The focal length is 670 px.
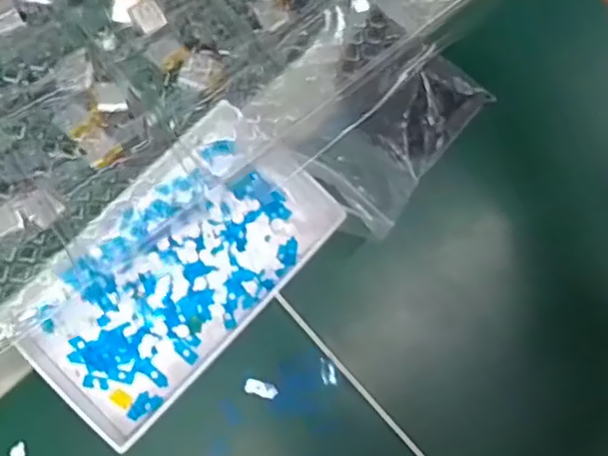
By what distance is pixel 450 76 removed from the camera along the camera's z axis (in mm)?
396

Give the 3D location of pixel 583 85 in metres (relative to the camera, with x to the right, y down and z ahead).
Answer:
(0.164, -0.084, 0.401)

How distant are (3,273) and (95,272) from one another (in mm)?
66

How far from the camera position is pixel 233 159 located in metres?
0.395

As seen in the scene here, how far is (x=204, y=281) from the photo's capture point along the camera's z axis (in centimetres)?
38.3

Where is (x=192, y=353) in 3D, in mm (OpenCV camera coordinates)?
(-63, 70, 377)

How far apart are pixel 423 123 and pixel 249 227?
0.119 metres

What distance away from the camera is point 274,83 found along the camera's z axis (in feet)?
1.181

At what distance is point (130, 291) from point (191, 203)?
61 mm

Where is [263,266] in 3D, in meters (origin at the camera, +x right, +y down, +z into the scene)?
(-0.024, 0.022, 0.387)

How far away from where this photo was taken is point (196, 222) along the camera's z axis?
0.388m

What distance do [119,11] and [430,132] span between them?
0.685 feet

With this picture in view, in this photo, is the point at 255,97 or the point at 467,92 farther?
the point at 467,92

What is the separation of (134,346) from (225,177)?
11.0 cm

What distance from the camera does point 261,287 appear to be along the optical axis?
38.6cm

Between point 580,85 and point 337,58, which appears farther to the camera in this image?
point 580,85

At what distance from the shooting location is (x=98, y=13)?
16.51 inches

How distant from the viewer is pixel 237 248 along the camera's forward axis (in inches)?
15.27

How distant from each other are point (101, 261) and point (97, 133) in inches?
3.09

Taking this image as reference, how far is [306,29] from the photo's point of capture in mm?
370
